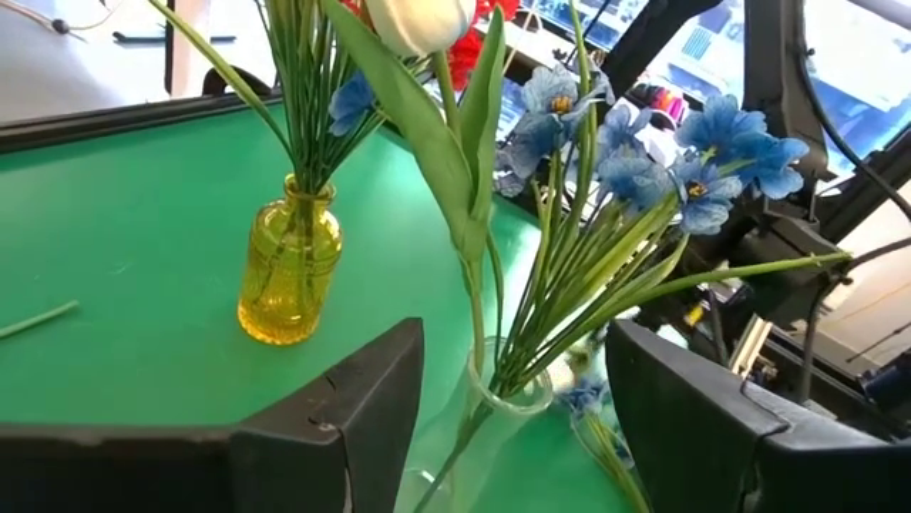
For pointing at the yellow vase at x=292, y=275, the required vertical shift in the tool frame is down.
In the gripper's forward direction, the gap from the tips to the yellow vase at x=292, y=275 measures 20.4 cm.
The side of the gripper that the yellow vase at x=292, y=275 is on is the left.
